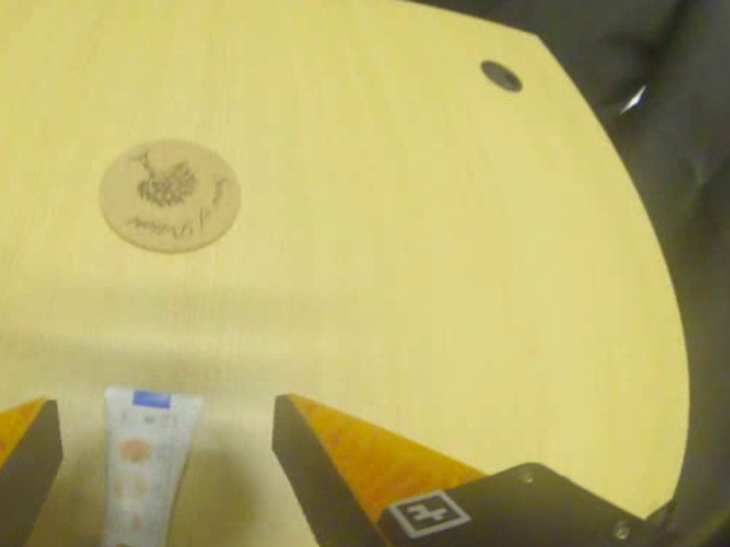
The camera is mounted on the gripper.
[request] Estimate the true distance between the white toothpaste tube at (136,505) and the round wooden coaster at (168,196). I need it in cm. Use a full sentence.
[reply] Between the white toothpaste tube at (136,505) and the round wooden coaster at (168,196), the distance is 20.2 cm.
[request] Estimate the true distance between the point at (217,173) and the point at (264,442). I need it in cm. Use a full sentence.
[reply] Between the point at (217,173) and the point at (264,442), the distance is 19.1 cm.
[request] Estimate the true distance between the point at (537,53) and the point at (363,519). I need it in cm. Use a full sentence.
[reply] Between the point at (537,53) and the point at (363,519), the distance is 66.7 cm.
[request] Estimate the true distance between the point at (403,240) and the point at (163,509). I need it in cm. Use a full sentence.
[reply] Between the point at (403,240) and the point at (163,509), the distance is 22.8 cm.
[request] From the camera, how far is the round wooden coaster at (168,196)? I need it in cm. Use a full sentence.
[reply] The camera depth at the round wooden coaster at (168,196) is 26.6 cm.
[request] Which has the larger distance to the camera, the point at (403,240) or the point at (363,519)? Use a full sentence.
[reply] From the camera's viewpoint, the farther of the point at (403,240) and the point at (363,519) is the point at (403,240).
